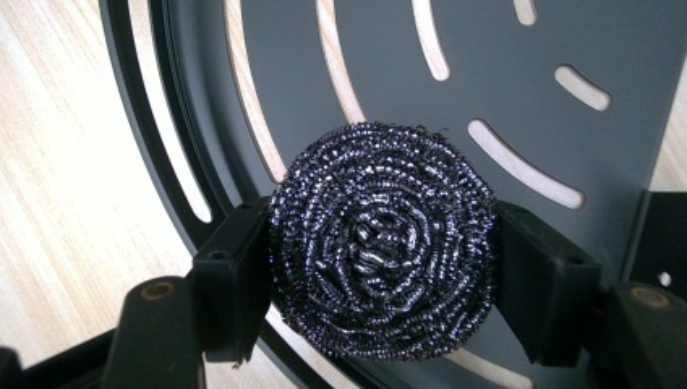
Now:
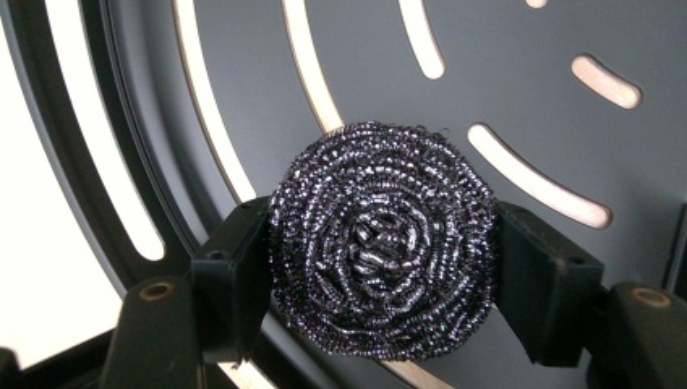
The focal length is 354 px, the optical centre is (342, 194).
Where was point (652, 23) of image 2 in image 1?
[620, 41]
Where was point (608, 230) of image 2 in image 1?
[582, 211]
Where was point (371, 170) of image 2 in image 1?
moved
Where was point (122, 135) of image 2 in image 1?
[175, 121]
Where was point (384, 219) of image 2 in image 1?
moved
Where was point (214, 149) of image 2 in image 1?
[254, 136]
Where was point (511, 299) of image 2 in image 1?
on the gripper
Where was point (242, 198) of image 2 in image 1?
[276, 177]
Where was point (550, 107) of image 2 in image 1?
[536, 108]
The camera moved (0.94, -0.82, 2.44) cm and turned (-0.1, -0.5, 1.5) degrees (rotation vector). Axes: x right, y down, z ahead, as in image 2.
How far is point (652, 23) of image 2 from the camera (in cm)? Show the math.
Same point in image 1: (620, 41)
Lens distortion: small
Without the rotation = (620, 41) rotated by (0.1, 0.5, -1.5) degrees = (621, 32)
Parallax in x = 621 - 652 = -31 px
Pixels from centre = 621 - 342 = 279 px
Depth = (focal length * move right - pixels from centre * move ahead) / parallax = (354 * 0.94 - 279 * 2.44) / (-31) = (332.76 - 680.76) / (-31) = -348 / (-31) = 11.2 cm
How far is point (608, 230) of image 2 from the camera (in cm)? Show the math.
Same point in image 1: (582, 211)
Lens distortion: small
Without the rotation = (582, 211) rotated by (0.1, 0.5, -1.5) degrees = (587, 204)
Parallax in y = 204 - 230 = -26 px
Pixels from centre = 204 - 194 = 10 px
Depth = (focal length * move down - pixels from centre * move ahead) / parallax = (354 * (-0.82) - 10 * 2.44) / (-26) = (-290.28 - 24.4) / (-26) = -314.68 / (-26) = 12.1 cm
